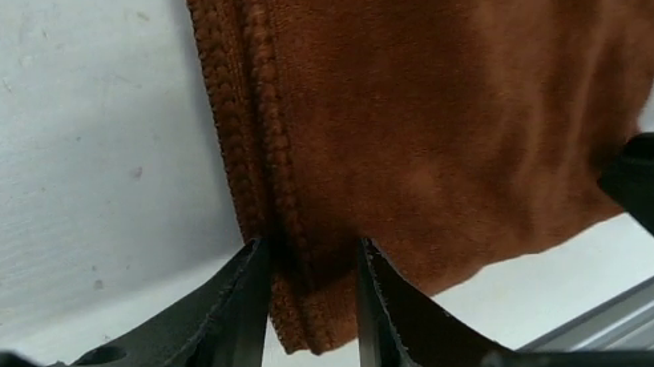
[INFO] the brown cloth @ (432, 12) sideways distance from gripper: Right by 1.3 inches
[INFO] end effector advance needed to reach the brown cloth: 1.5 inches
